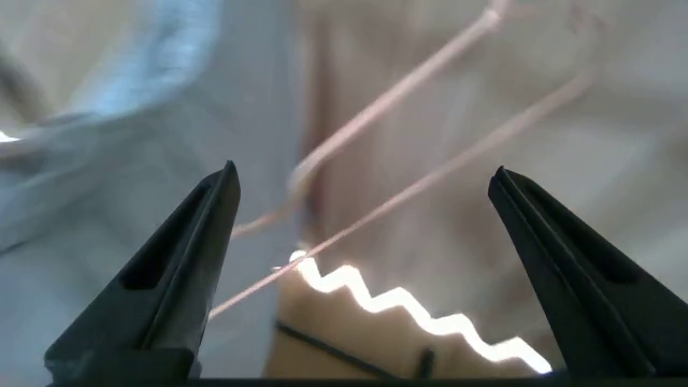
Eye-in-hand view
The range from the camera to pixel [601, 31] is 33.8 centimeters.
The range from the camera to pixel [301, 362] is 90.5 centimeters.
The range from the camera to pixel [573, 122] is 42.3 centimeters.
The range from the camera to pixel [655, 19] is 32.0 centimeters.
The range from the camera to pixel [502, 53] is 37.8 centimeters.
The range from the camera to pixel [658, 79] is 35.9 centimeters.
